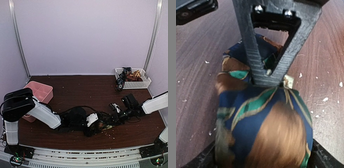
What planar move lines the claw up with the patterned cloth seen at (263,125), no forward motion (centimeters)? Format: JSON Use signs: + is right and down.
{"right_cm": -0.1, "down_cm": -3.7}
